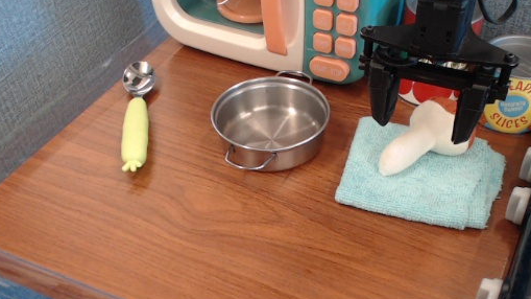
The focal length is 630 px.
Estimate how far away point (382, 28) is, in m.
0.42
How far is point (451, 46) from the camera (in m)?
0.39
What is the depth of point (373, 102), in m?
0.45
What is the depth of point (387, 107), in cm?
44.8
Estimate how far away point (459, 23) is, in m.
0.38
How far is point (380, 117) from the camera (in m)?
0.46
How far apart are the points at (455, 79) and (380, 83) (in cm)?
4.9
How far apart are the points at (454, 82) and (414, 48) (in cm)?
3.6
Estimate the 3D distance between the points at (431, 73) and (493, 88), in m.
0.04
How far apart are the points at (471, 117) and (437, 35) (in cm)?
6.2
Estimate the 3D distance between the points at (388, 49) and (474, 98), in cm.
6.6
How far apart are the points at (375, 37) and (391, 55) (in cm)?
2.1
